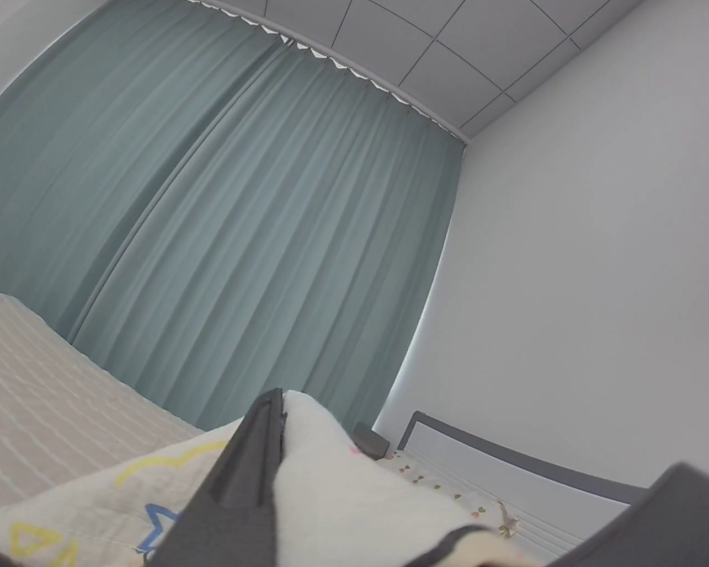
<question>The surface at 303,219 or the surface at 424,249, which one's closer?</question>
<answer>surface at 303,219</answer>
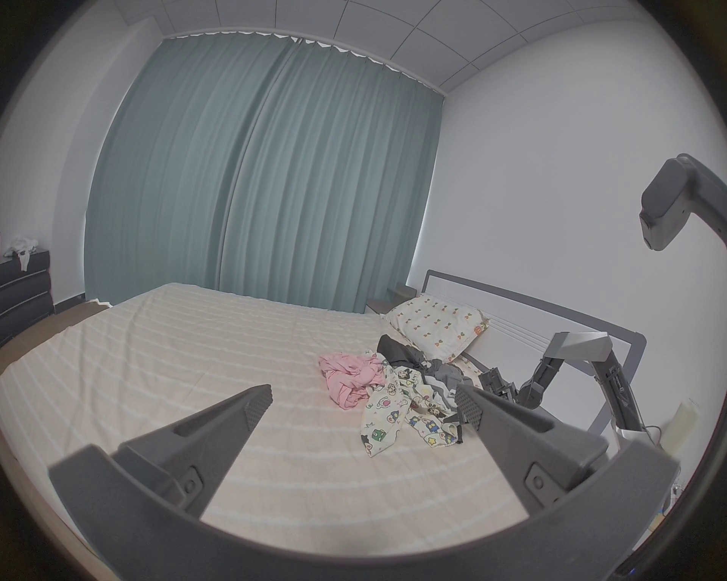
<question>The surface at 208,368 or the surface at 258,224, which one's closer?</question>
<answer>surface at 208,368</answer>
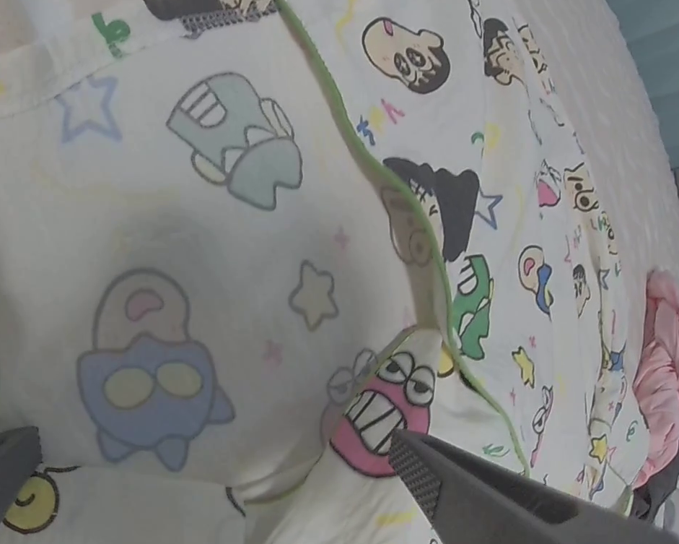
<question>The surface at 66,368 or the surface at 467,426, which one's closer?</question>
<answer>surface at 66,368</answer>
